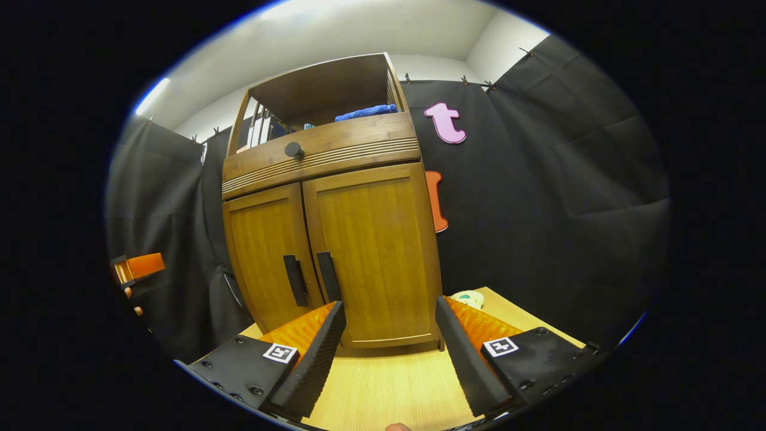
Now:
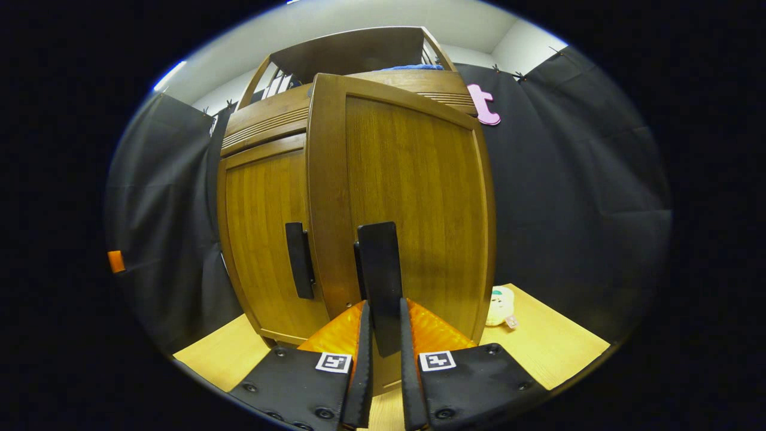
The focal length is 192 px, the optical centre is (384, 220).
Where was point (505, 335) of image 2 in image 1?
hidden
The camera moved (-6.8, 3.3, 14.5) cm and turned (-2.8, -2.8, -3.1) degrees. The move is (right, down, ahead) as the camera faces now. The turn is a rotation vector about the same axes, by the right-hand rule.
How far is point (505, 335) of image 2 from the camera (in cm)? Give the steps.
Match in image 1: hidden, so can't triangulate
Depth by eye ≈ 27.4 cm
